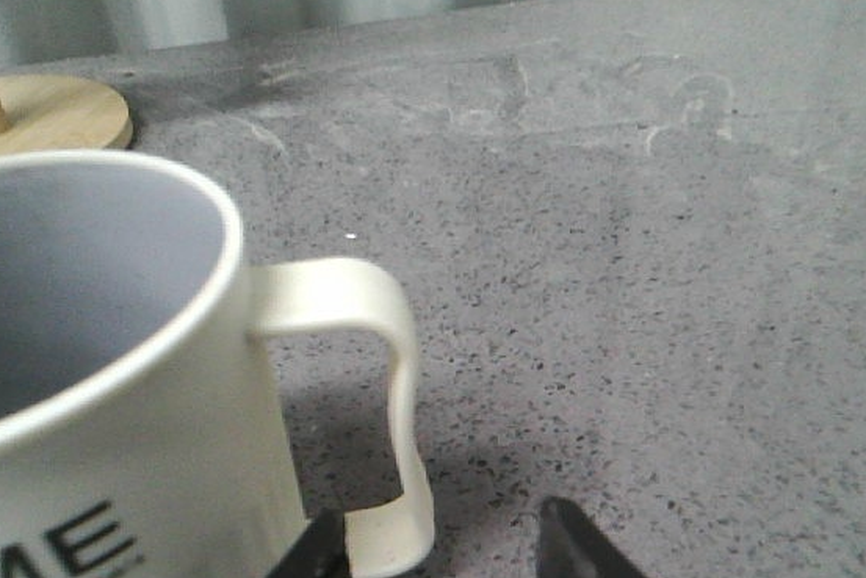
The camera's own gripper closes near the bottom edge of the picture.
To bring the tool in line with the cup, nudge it left.
